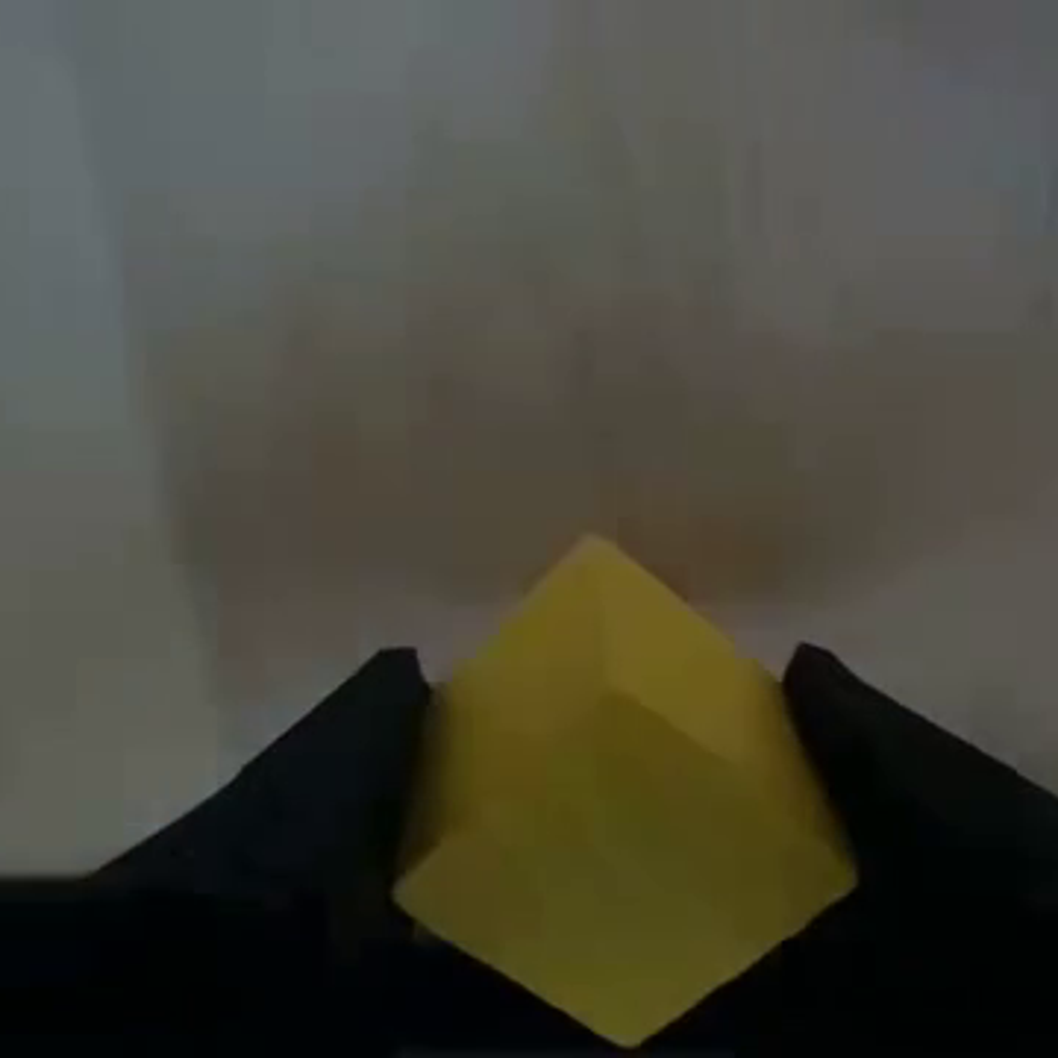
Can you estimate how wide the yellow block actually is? Roughly 4.0 centimetres.
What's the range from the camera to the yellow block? The yellow block sits about 7.9 centimetres away.
